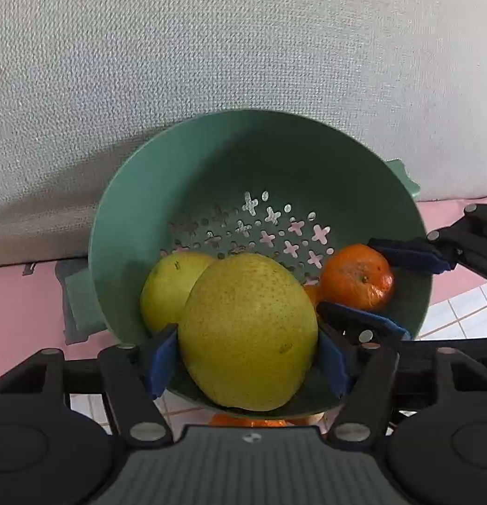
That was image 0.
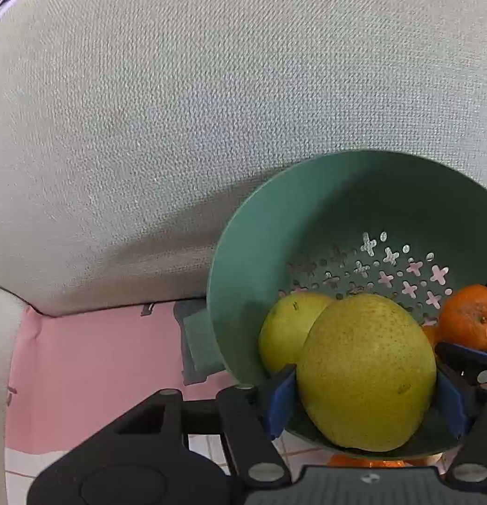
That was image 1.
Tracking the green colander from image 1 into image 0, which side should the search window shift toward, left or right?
Left.

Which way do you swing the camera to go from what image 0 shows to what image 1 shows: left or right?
Left.

